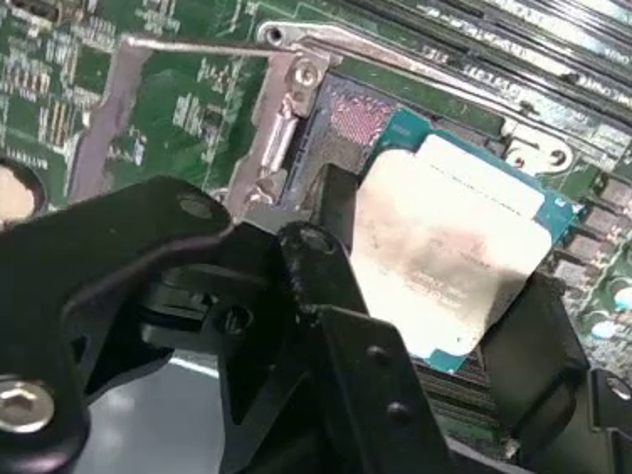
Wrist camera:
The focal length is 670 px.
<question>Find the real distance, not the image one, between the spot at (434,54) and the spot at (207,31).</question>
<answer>About 2.6 in apart.</answer>
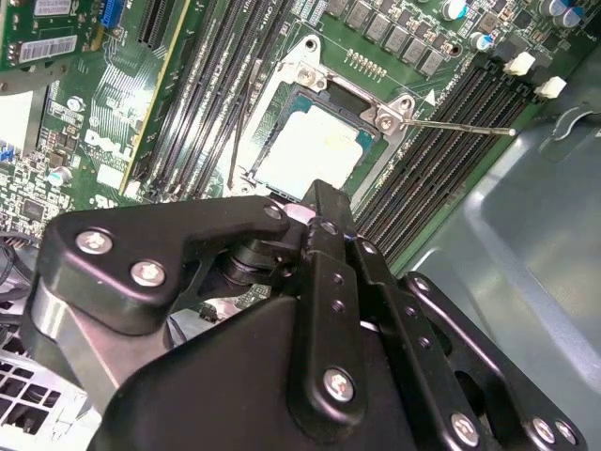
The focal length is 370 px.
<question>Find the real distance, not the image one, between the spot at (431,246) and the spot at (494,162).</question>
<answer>About 2.4 in apart.</answer>
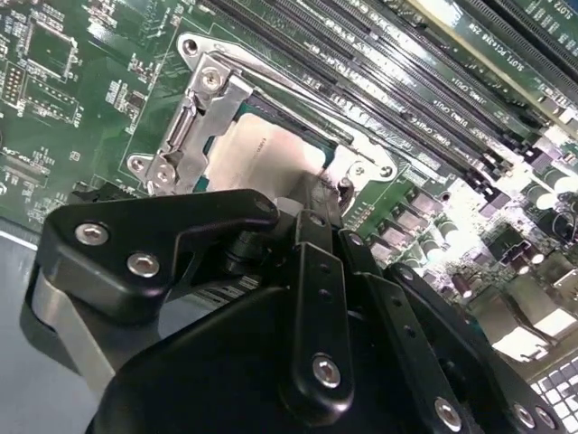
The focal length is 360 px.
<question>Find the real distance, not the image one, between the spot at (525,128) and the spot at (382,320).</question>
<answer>About 4.2 in apart.</answer>
